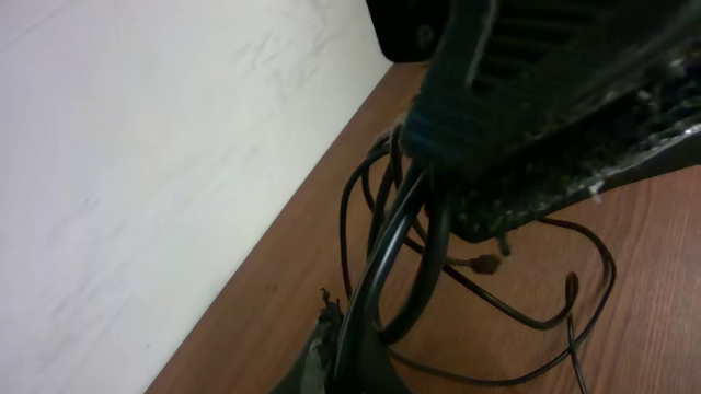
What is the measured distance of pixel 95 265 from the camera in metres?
0.363

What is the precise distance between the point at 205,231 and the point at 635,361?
1.462 feet

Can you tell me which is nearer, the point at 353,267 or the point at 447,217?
the point at 447,217

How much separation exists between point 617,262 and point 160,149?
464mm

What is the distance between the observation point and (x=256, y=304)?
44.1 cm

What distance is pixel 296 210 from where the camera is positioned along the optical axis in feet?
1.722

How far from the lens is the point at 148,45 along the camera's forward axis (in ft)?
1.200

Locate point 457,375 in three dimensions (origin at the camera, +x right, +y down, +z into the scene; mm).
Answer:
(90, 151, 300)

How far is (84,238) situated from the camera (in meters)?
0.352

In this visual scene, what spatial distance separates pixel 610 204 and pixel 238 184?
425 millimetres

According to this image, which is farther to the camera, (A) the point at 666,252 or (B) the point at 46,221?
(B) the point at 46,221

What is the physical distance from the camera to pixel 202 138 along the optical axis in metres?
0.428

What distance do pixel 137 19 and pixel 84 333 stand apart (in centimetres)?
32.7

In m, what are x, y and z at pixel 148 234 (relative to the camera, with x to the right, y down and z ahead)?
(-0.229, 0.042, 0.399)

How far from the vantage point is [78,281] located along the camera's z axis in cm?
35.4

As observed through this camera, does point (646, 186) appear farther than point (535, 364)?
Yes

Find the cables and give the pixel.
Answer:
[377,252]

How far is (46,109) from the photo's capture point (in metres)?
0.313
